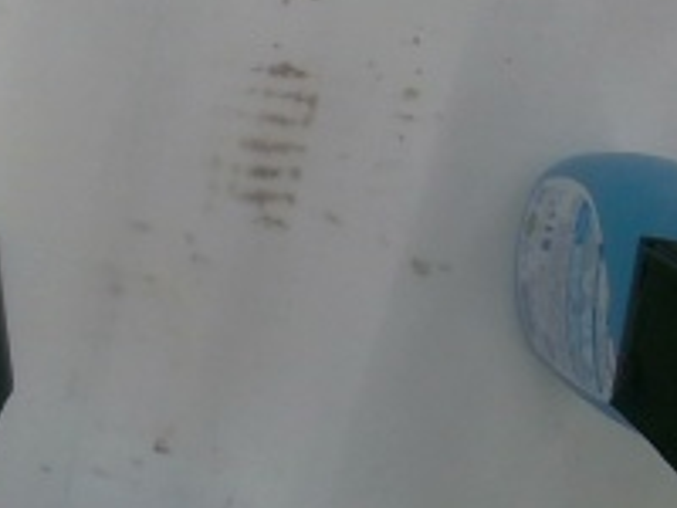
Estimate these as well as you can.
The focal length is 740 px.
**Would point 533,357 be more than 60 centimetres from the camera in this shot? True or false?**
false

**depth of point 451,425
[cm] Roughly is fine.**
Point 451,425 is at a depth of 34 centimetres.

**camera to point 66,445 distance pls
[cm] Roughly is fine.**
From the lens, point 66,445 is about 34 centimetres away.

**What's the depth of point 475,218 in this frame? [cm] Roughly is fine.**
The depth of point 475,218 is 33 centimetres.

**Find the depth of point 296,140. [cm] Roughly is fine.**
The scene depth at point 296,140 is 32 centimetres.

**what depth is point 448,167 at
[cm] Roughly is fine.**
The distance from the camera to point 448,167 is 32 centimetres.

